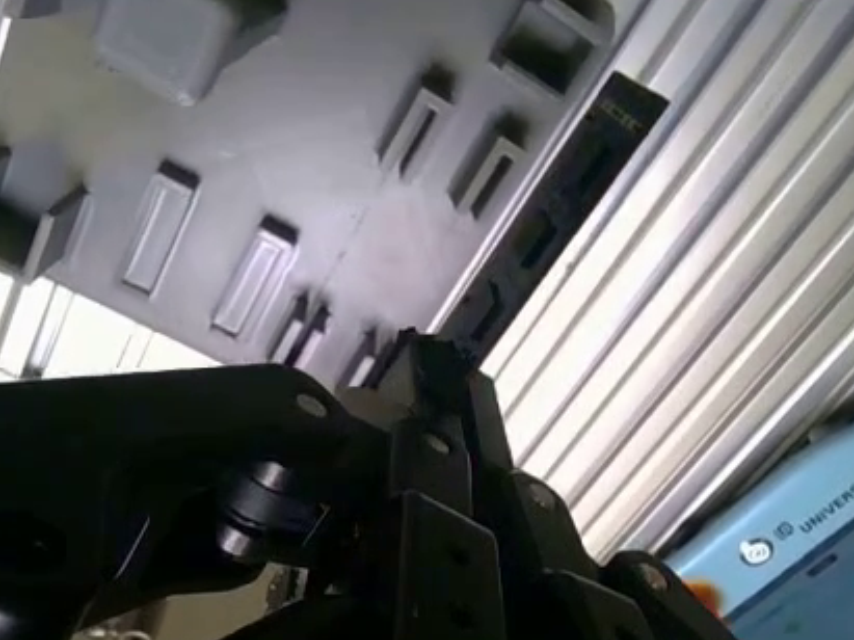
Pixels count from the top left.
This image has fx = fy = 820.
(1) what length is the ram
Use m. Just the number.
Solution: 0.055
(2) the depth at the plate? Use m. Just the number.
Solution: 0.334
